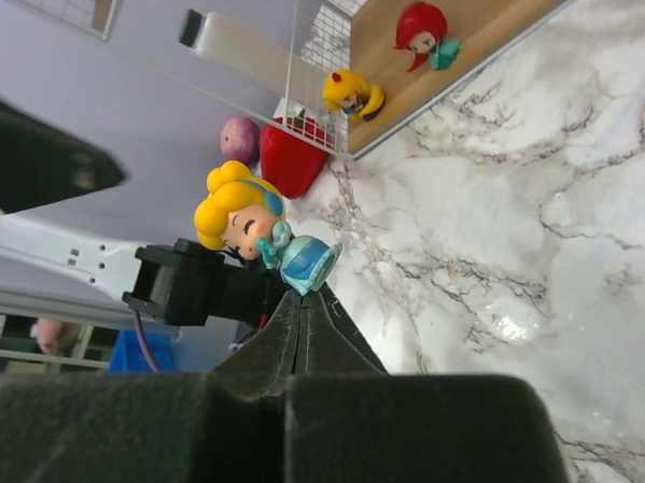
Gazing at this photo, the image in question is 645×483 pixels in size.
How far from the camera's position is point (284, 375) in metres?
0.078

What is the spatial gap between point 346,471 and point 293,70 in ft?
1.585

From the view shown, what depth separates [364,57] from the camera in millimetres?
443

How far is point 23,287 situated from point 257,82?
0.520 m

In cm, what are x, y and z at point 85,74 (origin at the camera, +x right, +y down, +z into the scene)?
(-32.9, -23.1, 58.2)

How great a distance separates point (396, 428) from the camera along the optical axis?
0.031 m

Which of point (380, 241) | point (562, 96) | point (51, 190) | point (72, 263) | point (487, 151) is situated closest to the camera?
point (51, 190)

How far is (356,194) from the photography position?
1.350 feet

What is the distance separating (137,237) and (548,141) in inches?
25.60

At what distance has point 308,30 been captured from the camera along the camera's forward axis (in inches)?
25.38

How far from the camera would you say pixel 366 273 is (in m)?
0.368

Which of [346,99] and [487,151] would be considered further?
[346,99]

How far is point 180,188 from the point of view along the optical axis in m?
0.705

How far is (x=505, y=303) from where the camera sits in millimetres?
249

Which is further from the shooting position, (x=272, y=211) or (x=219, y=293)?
(x=219, y=293)

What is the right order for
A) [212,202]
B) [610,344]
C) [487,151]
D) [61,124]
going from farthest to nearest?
[61,124] > [487,151] > [610,344] > [212,202]

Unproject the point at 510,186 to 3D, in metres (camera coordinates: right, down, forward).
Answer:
(0.119, -0.035, 0.267)

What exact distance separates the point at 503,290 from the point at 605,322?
0.193ft

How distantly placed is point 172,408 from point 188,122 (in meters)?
0.688

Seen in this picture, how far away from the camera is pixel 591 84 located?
0.786 feet

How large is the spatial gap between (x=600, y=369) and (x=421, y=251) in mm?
144

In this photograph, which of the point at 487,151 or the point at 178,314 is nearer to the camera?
the point at 487,151

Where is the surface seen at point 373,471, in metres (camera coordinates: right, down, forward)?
(0.004, 0.016, 0.029)
